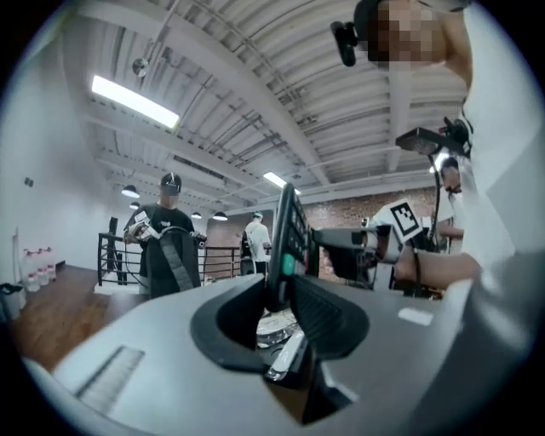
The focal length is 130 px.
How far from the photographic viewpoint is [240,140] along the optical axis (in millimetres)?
2212

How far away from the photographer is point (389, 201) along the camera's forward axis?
8.330ft

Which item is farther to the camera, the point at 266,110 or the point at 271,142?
the point at 271,142

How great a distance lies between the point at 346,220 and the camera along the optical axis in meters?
3.176

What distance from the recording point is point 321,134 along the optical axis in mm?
1968

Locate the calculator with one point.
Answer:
[289,238]

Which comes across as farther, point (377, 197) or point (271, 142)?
point (377, 197)

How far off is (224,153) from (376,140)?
10.231 ft

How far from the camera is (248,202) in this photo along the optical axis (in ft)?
16.675

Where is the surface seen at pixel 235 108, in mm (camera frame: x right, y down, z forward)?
(-544, -1538, 1523)

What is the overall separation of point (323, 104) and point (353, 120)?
59.1 cm

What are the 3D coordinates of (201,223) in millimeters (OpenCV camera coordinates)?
(-3230, 454, 5356)

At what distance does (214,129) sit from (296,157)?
5.689 ft

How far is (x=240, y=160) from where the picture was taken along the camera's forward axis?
2.844m

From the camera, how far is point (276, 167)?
120.98 inches

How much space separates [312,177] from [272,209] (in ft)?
6.027

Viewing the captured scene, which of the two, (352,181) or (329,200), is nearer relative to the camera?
(352,181)

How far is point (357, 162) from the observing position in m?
2.525
